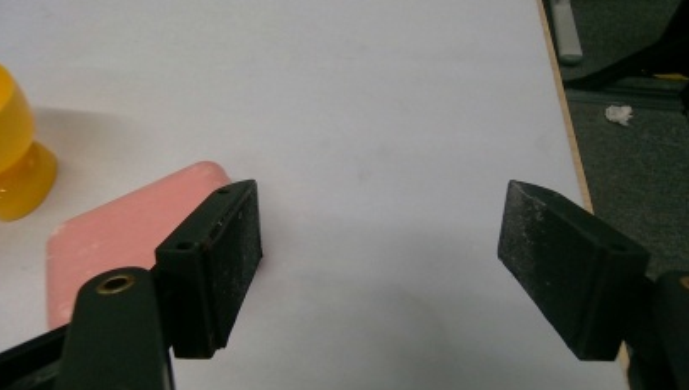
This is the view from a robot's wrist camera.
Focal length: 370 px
The bowl near 9,148 appears at a camera distance of seventeen centimetres.
Looking at the spot at pixel 446,165 and the sponge near 119,234, the one further back is the spot at pixel 446,165.
Relative to the camera, the spot at pixel 56,163 sits at a depth of twenty-one centimetres.
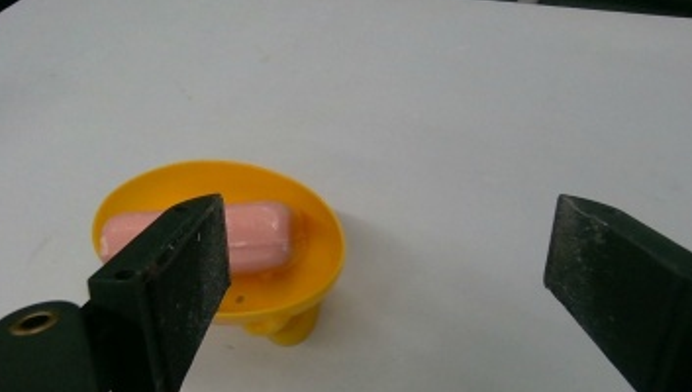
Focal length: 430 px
The block near 253,234 appears at a camera distance of seventeen centimetres.
Looking at the bowl near 312,253 and the spot at pixel 400,273, the one further back is the spot at pixel 400,273.
Relative to the camera, the spot at pixel 610,249 sits at a depth of eight centimetres.
